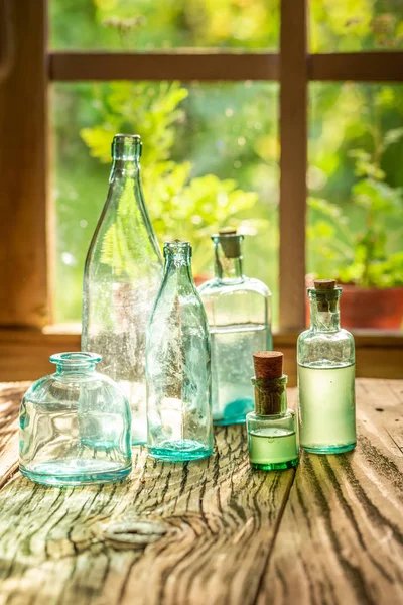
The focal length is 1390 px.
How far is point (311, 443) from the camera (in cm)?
120.4
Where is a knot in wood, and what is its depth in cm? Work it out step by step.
Pixel: (134, 533)
Opposite edges: (103, 535), (168, 529)
Size in pixels = √((168 − 103)² + (535 − 529)²) = 65 px
True size ≈ 4.8 cm
Depth = focal length × true size / size in pixels = 1390 × 4.8 / 65 = 102.6 cm
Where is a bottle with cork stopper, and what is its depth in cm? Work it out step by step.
Pixel: (234, 328)
Opposite edges: (234, 229), (236, 422)
Size in pixels = √((236 − 234)² + (422 − 229)²) = 193 px
True size ≈ 18.1 cm
Depth = focal length × true size / size in pixels = 1390 × 18.1 / 193 = 130.4 cm
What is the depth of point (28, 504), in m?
1.083
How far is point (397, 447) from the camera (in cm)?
123.3
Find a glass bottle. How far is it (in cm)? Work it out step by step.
Pixel: (124, 279)
Opposite edges: (121, 134), (133, 443)
Size in pixels = √((133 − 121)² + (443 − 134)²) = 309 px
True size ≈ 27.6 cm
Depth = focal length × true size / size in pixels = 1390 × 27.6 / 309 = 124.2 cm
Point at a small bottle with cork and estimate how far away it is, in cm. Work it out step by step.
Pixel: (325, 376)
Opposite edges: (323, 279), (327, 453)
Size in pixels = √((327 − 323)² + (453 − 279)²) = 174 px
True size ≈ 14.8 cm
Depth = focal length × true size / size in pixels = 1390 × 14.8 / 174 = 118.2 cm
